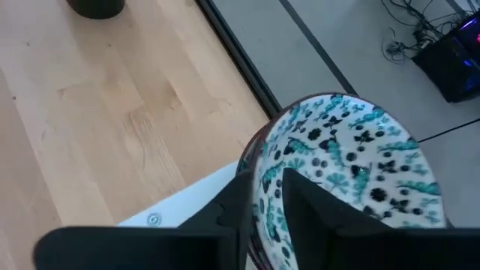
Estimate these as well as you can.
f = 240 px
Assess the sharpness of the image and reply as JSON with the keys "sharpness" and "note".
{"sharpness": "somewhat soft", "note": "fine details are slightly blurred"}
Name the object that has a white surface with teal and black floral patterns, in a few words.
A patterned bowl or plate
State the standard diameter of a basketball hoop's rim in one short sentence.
A standard basketball rim is 18 inches, or about 46 cm, across on the inside.
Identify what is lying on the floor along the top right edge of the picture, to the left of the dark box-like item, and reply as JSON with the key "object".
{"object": "tangled dark cables"}
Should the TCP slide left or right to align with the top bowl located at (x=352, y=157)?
Right!
